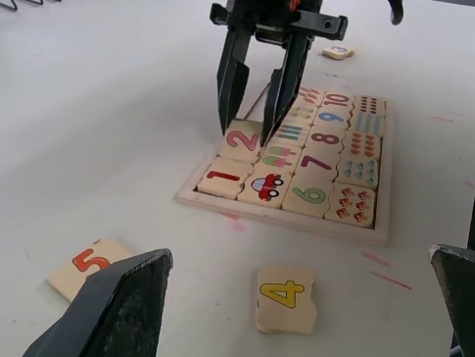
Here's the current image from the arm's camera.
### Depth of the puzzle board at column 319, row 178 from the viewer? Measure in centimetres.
26.2 centimetres

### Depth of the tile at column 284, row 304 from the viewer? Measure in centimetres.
18.3 centimetres

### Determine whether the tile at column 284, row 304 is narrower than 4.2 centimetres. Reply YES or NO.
YES

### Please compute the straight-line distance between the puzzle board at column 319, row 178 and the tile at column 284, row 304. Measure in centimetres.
10.8 centimetres

